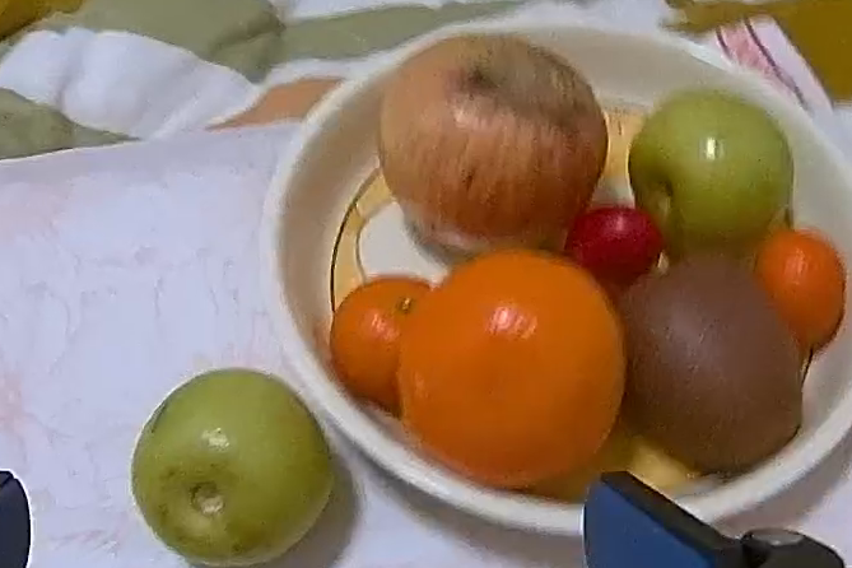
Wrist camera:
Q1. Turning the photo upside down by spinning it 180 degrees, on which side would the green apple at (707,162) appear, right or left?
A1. left

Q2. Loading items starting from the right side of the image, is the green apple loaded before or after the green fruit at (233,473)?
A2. before

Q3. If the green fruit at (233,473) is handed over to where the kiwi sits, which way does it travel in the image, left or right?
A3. right

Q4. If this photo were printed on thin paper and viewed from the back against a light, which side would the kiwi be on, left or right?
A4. left

